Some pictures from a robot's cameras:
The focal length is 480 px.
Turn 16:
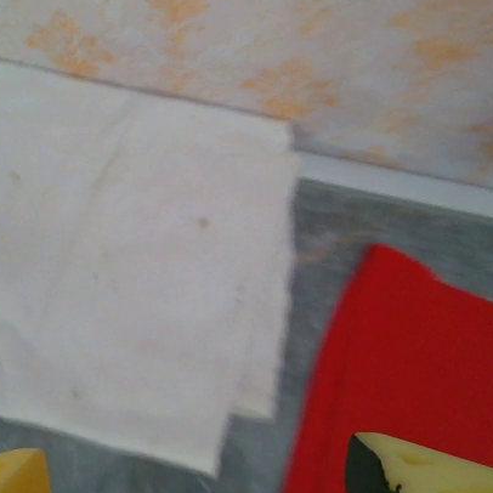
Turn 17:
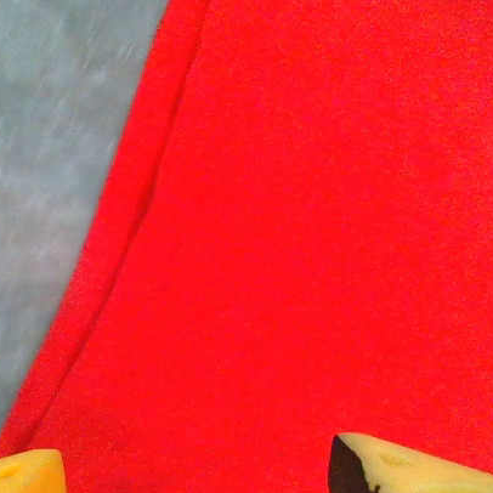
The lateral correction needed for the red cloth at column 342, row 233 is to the right.
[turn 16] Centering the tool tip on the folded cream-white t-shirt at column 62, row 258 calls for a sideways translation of 80 mm to the left.
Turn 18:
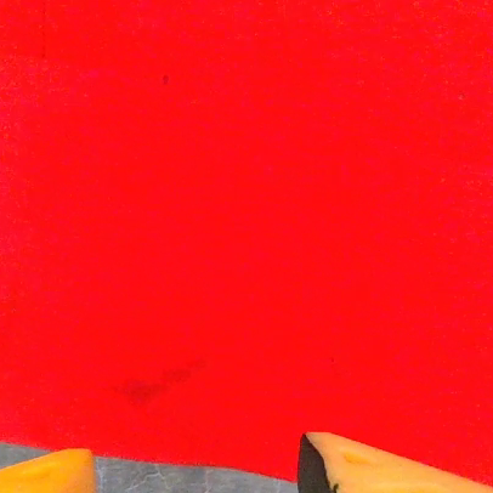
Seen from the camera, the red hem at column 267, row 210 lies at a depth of 150 mm.
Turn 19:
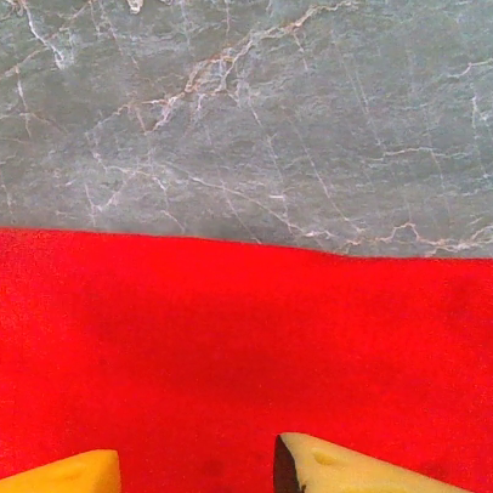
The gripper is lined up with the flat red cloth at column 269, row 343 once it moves 19 mm to the right and 3 mm up.
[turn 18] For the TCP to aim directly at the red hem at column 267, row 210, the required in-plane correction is 22 mm to the right and 27 mm up.
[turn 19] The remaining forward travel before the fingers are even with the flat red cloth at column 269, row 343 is 38 mm.
